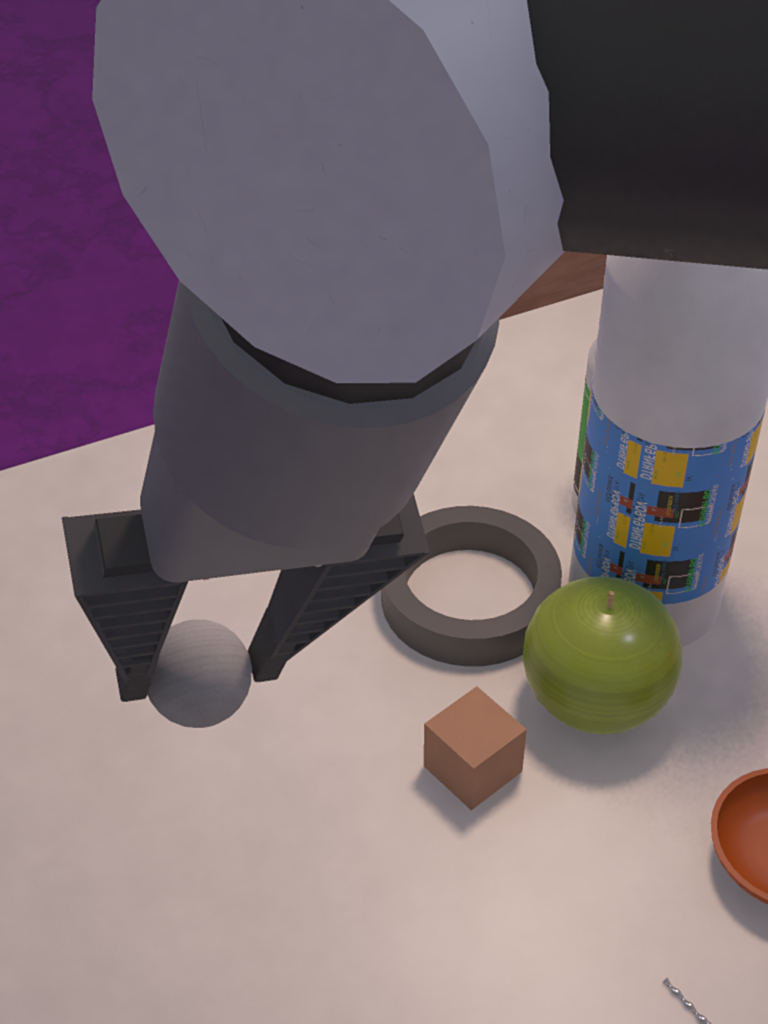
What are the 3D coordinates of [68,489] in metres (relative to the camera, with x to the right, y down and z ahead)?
(-0.197, -0.014, 0.939)

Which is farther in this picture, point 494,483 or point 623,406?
point 494,483

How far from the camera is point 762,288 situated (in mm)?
681

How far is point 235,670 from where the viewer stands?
54.1 cm

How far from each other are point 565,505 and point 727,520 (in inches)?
6.18

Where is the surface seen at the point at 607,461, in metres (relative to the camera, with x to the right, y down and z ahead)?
(0.114, -0.026, 0.766)

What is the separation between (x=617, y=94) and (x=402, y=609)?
0.621 m

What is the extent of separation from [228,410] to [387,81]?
0.396ft

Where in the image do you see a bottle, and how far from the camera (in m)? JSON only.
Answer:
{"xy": [672, 430], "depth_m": 0.727}

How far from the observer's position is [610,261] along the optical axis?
0.708 metres

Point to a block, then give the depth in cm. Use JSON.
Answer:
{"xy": [474, 747], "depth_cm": 75.3}

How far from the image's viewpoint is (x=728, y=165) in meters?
0.221

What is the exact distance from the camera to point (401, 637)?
848mm

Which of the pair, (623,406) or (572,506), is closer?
(623,406)

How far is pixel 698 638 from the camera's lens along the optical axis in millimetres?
849

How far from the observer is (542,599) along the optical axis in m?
0.839

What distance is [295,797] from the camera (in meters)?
0.776

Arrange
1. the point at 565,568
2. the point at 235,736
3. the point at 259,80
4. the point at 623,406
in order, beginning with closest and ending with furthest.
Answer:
the point at 259,80 < the point at 623,406 < the point at 235,736 < the point at 565,568

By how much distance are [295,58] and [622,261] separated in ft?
1.592
